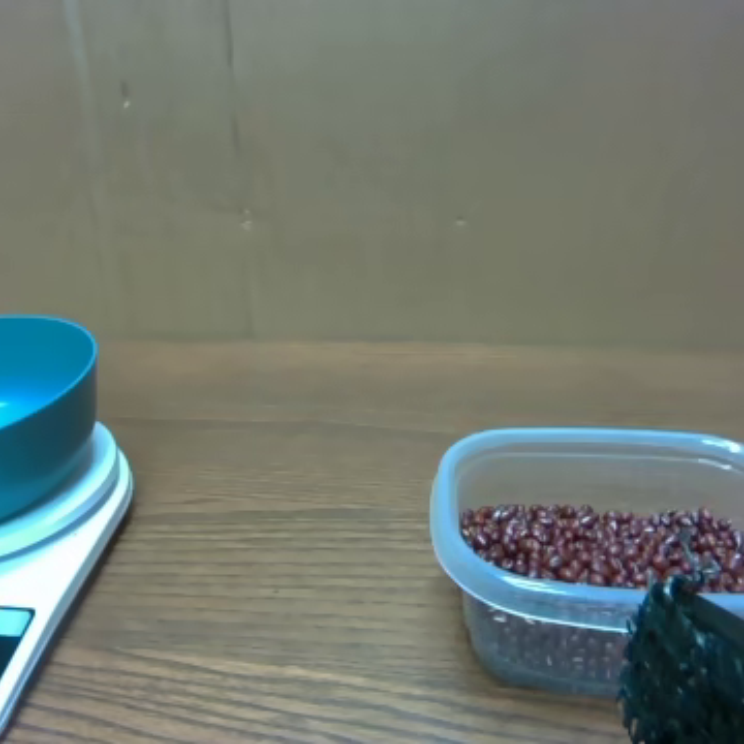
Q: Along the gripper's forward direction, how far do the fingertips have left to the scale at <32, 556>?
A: 20.1 cm
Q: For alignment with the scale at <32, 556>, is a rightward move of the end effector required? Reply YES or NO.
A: NO
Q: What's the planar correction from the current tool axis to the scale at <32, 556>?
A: left 14.7 cm, down 16.0 cm
